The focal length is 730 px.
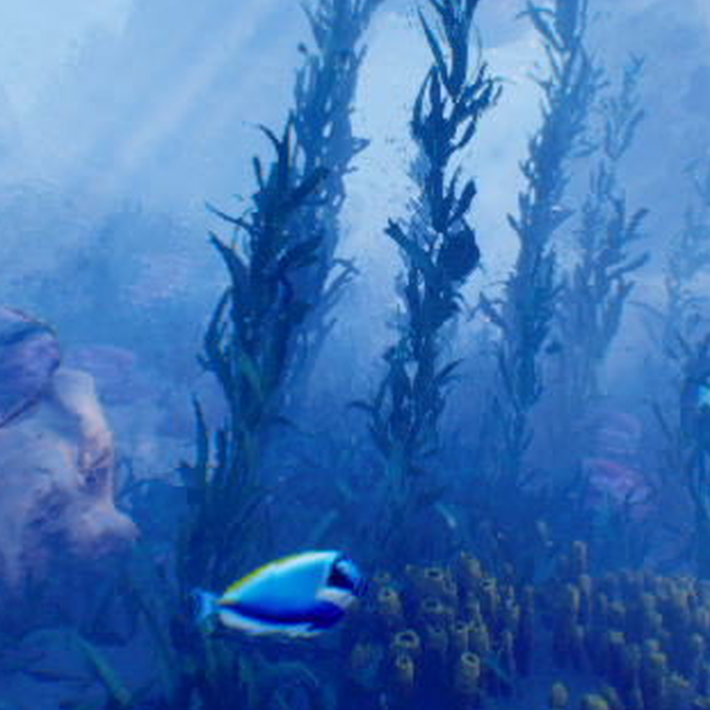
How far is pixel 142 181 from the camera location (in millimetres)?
25898

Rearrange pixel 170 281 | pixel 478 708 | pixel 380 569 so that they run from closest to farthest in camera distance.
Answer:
pixel 478 708 < pixel 380 569 < pixel 170 281

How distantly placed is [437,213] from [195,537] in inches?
125

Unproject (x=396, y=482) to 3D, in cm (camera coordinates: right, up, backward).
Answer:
(37, -99, -624)

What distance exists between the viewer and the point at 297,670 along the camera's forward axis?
20.3 feet

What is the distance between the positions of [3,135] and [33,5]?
39880 mm

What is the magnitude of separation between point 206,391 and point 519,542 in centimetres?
653

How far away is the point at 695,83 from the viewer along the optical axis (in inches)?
581

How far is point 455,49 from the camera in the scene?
5.50 m

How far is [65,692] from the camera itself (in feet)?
20.1

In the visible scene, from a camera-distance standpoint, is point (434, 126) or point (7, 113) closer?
point (434, 126)

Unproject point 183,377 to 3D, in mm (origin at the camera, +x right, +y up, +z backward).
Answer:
(-3194, -296, -14619)

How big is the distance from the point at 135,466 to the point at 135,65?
892 inches

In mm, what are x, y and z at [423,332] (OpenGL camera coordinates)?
(617, 238, -6375)

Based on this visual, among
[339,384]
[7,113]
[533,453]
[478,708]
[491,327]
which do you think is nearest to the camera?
[478,708]

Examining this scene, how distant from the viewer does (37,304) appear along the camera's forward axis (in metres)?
15.7

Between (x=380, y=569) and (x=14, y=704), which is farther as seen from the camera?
(x=380, y=569)

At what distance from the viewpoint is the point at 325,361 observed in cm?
1645

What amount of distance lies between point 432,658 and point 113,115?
2983 cm

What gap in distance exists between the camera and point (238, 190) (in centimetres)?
2646

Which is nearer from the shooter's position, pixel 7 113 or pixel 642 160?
pixel 642 160

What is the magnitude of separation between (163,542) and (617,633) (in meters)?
4.73

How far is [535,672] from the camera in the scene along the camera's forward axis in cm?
613
